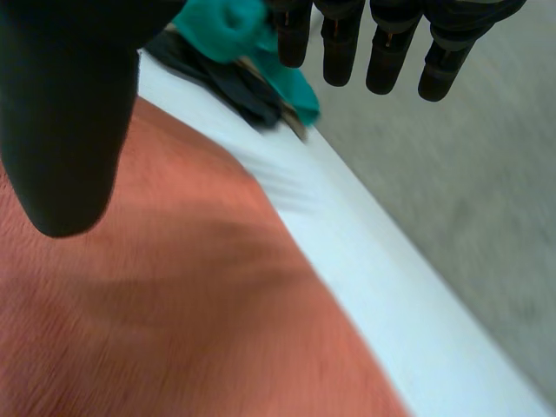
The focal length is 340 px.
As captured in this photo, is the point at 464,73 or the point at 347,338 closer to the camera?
the point at 347,338

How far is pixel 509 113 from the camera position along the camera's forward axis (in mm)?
576

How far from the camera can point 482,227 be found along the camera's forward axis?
58.3 cm

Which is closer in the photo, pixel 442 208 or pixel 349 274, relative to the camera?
pixel 349 274

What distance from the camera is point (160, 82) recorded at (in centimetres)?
41.4

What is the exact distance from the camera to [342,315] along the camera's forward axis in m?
0.298

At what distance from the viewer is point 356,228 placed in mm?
494

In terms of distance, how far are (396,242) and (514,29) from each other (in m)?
0.422

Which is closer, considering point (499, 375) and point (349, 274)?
point (349, 274)

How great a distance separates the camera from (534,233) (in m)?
0.534

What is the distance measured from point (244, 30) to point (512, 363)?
2.092ft

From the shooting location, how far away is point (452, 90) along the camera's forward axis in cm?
64.1

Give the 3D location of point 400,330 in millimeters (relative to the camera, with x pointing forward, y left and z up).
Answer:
(355, -130, -130)

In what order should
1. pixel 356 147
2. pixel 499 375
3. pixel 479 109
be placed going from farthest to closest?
1. pixel 356 147
2. pixel 479 109
3. pixel 499 375

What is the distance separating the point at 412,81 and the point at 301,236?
508mm

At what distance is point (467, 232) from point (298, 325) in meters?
0.478

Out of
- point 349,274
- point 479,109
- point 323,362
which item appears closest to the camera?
point 323,362

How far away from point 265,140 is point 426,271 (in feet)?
1.159

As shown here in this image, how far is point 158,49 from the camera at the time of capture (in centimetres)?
43.7

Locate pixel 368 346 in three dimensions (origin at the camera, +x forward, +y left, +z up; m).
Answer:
(0.296, -0.081, -0.122)

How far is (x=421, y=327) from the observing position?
39.6cm

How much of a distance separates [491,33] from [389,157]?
0.277 meters

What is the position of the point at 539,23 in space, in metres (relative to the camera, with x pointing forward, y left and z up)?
(0.563, -0.439, 0.303)
